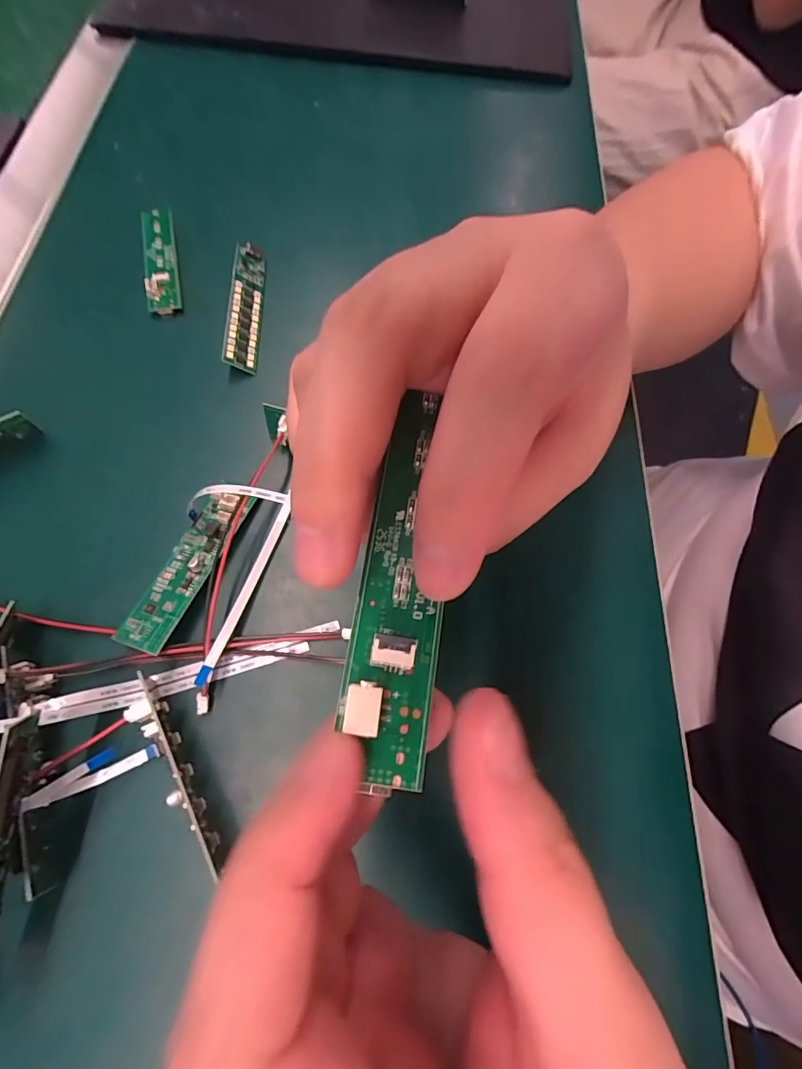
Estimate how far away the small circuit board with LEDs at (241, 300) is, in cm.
25.9
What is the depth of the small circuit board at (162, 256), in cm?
27.1
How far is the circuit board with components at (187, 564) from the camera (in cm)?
20.2
